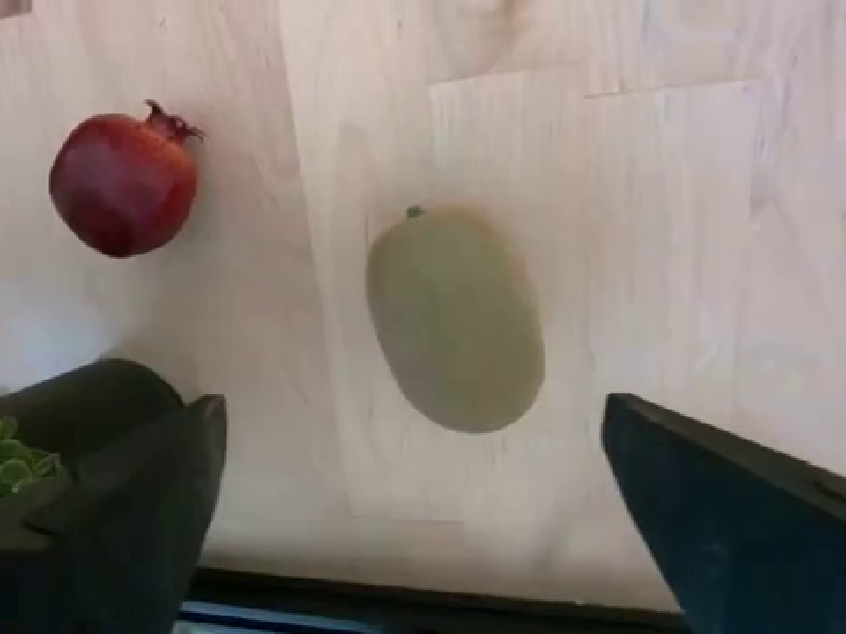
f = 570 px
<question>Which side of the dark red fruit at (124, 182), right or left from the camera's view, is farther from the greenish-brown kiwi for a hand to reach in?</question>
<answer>Left.</answer>
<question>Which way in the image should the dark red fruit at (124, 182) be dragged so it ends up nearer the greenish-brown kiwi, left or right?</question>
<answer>Right.</answer>
